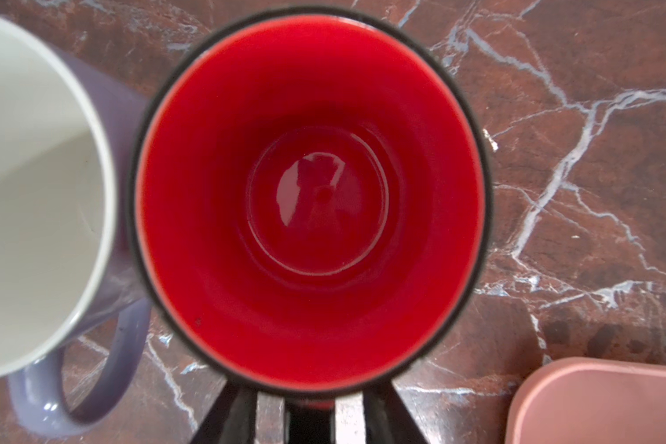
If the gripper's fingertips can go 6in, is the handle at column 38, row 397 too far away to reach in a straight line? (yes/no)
No
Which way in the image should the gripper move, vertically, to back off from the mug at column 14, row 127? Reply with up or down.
Down
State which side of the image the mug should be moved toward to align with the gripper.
Right
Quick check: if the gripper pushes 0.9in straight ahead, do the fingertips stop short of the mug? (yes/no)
Yes
